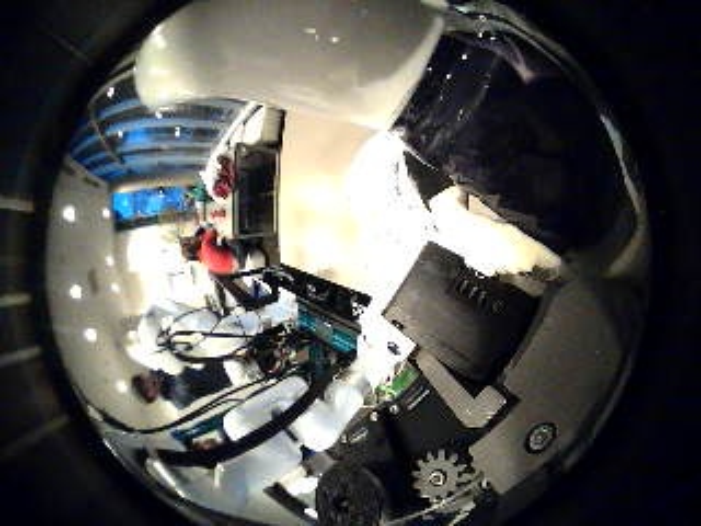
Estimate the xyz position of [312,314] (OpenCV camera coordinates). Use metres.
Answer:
(-0.146, 0.223, 0.640)

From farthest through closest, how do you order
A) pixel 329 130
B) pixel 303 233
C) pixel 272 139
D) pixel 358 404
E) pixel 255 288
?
pixel 272 139 > pixel 255 288 > pixel 303 233 > pixel 329 130 > pixel 358 404

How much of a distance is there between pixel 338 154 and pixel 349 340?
64.5cm

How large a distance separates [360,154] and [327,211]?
0.248m

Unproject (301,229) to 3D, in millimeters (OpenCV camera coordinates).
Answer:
(-200, -128, 679)

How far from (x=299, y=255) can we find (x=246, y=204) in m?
2.342

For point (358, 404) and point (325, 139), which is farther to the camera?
point (325, 139)

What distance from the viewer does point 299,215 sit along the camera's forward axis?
676mm

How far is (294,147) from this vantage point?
0.634 meters

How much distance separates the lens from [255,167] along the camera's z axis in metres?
2.069

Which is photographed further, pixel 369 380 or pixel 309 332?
pixel 309 332

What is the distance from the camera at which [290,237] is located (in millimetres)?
735

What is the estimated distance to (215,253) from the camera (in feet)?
5.535

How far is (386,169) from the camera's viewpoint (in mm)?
367

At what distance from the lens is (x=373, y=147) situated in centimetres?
34.7

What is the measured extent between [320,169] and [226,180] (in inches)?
52.49

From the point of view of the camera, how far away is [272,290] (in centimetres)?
101.3

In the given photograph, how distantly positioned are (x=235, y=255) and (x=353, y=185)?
2.154 m

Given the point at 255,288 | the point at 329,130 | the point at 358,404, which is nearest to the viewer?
the point at 358,404

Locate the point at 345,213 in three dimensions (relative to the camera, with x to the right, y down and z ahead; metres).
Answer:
(-0.011, -0.150, 0.533)

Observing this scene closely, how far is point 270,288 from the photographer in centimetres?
102.5

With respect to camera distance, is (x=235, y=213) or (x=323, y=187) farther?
(x=235, y=213)

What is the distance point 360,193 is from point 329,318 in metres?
0.437
